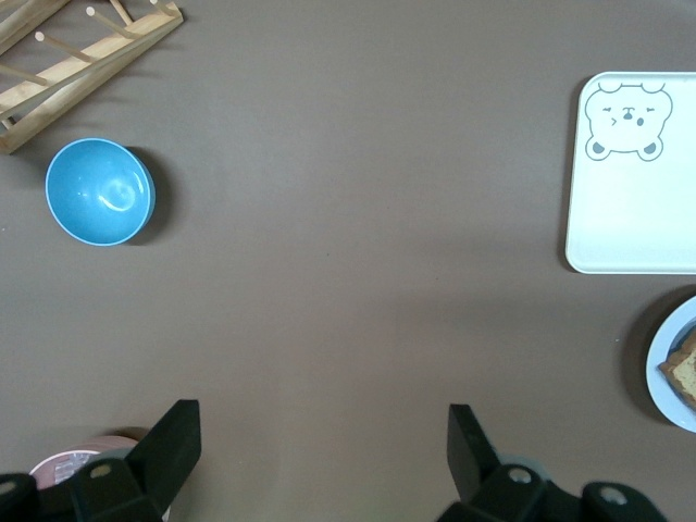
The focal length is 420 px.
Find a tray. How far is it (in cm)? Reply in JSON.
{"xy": [632, 212], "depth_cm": 57.9}
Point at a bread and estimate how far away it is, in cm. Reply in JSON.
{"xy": [678, 369], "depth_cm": 56.8}
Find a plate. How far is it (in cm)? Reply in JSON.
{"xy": [680, 323], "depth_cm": 57.9}
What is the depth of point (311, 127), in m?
0.56
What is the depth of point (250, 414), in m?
0.63
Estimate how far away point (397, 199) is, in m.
0.58
